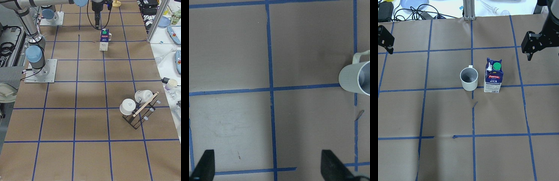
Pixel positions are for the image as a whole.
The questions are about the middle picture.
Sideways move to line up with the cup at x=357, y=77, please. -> Right by 227 mm
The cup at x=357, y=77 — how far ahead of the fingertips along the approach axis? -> 244 mm
